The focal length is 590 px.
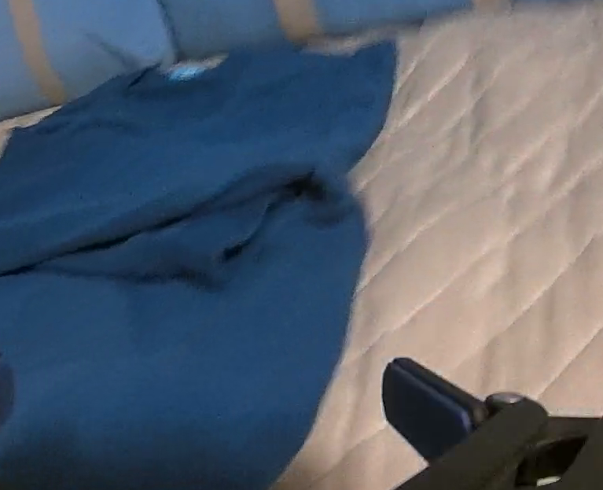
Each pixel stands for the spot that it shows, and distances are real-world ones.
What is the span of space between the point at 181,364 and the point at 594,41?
18.04 inches

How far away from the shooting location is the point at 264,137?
523 millimetres

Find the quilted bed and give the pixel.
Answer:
[558,193]

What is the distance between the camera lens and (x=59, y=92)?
0.770 metres

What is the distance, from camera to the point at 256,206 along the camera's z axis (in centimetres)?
39.9

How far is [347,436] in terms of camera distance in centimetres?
29.8

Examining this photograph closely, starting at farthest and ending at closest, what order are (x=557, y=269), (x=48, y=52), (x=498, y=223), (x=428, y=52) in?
(x=48, y=52) > (x=428, y=52) > (x=498, y=223) > (x=557, y=269)

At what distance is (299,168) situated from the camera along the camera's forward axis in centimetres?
39.6

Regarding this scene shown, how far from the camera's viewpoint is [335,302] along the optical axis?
1.163ft

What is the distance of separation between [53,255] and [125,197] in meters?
0.082

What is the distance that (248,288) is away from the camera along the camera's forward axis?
38.6cm

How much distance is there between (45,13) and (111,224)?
1.400 feet

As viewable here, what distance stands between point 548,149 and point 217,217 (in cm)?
24.8

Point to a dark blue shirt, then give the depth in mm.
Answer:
(141, 240), 434 mm

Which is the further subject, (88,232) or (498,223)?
(88,232)

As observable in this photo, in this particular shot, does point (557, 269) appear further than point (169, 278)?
No

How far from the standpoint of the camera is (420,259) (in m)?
0.364

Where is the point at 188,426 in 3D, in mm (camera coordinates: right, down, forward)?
(-60, 101, 309)

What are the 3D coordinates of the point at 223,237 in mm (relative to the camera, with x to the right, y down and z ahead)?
(-53, -5, 397)
